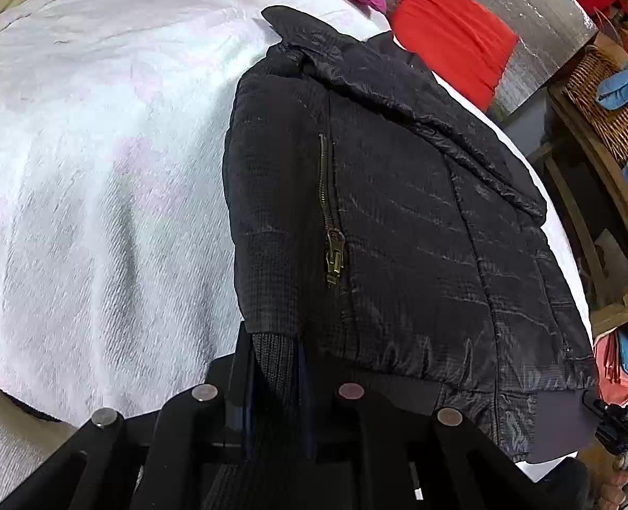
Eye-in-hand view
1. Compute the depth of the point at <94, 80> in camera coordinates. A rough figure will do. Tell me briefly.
20cm.
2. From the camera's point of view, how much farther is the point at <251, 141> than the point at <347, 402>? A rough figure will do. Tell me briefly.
I'd say 10cm.
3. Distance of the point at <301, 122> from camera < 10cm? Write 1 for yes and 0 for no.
0
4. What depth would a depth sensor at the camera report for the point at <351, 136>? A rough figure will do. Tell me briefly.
The depth is 28cm.
